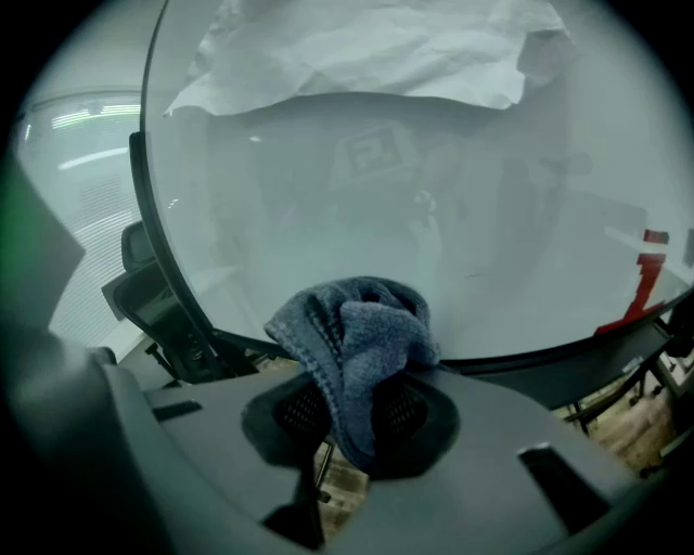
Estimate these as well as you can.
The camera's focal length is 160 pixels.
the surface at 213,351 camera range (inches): 24.7
